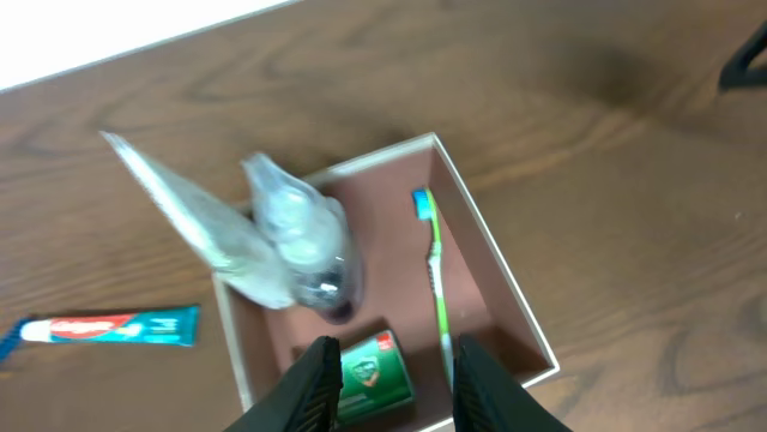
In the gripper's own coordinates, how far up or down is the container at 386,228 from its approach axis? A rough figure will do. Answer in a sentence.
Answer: For the arm to point straight at the container at 386,228, its up/down shift in the gripper's frame is 0.10 meters down.
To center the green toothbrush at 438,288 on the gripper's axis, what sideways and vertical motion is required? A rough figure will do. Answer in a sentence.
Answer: To line the gripper up with the green toothbrush at 438,288 in its own frame, it should move 0.05 meters to the right and 0.14 meters down.
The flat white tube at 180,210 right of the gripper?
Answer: No
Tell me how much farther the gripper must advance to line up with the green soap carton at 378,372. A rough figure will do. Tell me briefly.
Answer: Approx. 0.14 meters.
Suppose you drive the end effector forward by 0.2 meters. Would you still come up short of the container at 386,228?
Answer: Yes
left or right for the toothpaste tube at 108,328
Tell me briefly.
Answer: Looks like left.
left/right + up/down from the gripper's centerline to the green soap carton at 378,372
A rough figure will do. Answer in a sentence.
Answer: Move 0.01 meters to the left and 0.17 meters down to align with the green soap carton at 378,372.
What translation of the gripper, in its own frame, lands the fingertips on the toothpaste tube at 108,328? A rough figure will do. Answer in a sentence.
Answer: In the end effector's own frame, reaching the toothpaste tube at 108,328 takes a move of 0.24 meters to the left, 0.16 meters down and 0.19 meters forward.
